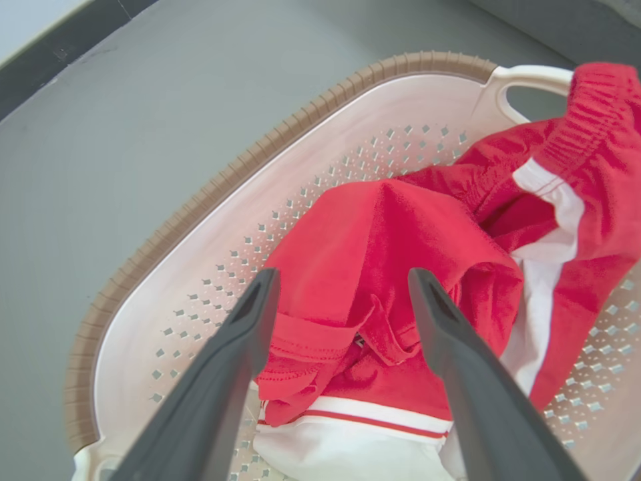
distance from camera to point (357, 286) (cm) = 18
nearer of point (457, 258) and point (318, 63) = point (457, 258)
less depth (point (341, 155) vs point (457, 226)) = point (457, 226)
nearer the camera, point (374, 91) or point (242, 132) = point (374, 91)
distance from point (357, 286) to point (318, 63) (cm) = 29
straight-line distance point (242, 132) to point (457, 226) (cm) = 27
